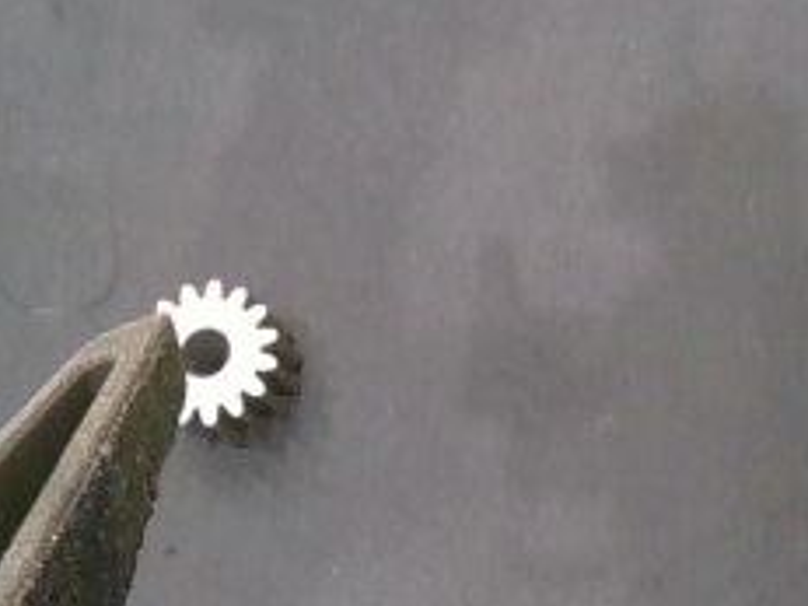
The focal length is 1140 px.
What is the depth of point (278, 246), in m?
0.352
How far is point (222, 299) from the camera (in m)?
0.322
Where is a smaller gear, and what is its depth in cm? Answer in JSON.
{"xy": [239, 348], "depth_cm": 31.8}
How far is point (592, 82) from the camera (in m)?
0.355
